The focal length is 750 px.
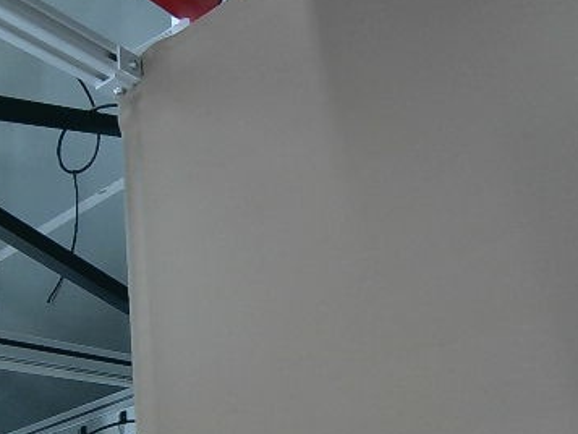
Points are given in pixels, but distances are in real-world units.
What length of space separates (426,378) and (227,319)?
0.16 metres

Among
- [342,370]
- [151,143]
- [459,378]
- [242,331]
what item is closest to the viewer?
[459,378]

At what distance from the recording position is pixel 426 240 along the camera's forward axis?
451 millimetres

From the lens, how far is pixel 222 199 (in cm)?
56.5

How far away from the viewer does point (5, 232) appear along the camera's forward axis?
1296mm

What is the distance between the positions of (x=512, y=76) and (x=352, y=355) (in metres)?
0.20

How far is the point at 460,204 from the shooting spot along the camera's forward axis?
44.3cm

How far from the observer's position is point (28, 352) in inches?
46.85

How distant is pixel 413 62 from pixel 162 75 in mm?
243

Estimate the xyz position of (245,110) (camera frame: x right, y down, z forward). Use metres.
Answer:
(-0.033, -0.080, 0.576)

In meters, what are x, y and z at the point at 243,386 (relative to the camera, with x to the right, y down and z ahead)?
(-0.031, 0.115, 0.506)

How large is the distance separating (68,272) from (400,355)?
1.05 m

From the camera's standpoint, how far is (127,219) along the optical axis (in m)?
0.62

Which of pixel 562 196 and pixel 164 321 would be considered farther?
pixel 164 321

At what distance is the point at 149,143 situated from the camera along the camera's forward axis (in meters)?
0.63

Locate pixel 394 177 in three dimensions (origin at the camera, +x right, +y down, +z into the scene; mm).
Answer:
(67, -25, 477)

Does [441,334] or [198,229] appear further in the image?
[198,229]

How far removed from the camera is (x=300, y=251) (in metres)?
0.51

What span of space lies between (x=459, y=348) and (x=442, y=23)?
0.21 m

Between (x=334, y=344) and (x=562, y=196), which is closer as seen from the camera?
(x=562, y=196)

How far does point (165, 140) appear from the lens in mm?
621

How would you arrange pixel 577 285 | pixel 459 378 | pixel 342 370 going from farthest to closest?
pixel 342 370 → pixel 459 378 → pixel 577 285

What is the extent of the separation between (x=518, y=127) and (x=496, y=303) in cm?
10.5
